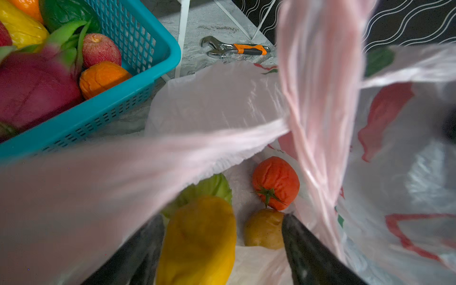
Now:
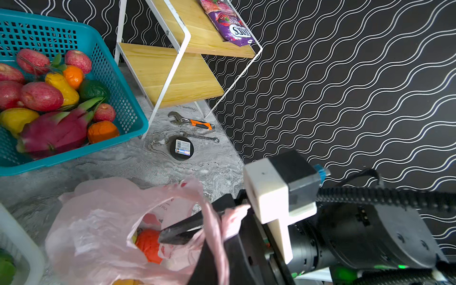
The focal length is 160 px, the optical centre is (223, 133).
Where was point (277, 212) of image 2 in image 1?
moved
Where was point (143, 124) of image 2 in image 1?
[170, 48]
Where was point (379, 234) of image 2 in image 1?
moved
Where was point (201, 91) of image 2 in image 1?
out of view
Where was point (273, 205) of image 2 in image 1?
out of view
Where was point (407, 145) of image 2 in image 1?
out of view
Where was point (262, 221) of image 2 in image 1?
moved
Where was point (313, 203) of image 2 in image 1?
moved
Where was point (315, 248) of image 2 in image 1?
out of view
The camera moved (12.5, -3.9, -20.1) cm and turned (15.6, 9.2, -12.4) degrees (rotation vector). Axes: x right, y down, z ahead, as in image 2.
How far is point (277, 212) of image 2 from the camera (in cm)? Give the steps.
Match in image 1: it moved, so can't triangulate
Estimated depth ≈ 10.6 cm
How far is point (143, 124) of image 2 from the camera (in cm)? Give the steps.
Match in image 1: (170, 48)
Lens distortion: small, but non-square pixels can throw off triangulation
Estimated depth ≈ 41.8 cm
